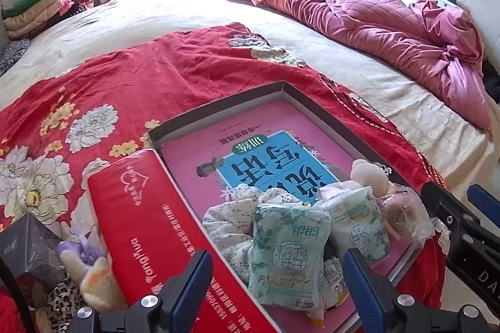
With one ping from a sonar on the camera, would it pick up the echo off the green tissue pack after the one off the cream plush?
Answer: no
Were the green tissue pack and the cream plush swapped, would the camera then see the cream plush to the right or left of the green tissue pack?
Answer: left
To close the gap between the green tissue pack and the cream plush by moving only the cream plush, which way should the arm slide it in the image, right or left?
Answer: left
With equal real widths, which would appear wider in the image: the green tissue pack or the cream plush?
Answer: the green tissue pack
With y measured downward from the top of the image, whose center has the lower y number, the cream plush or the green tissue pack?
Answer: the cream plush
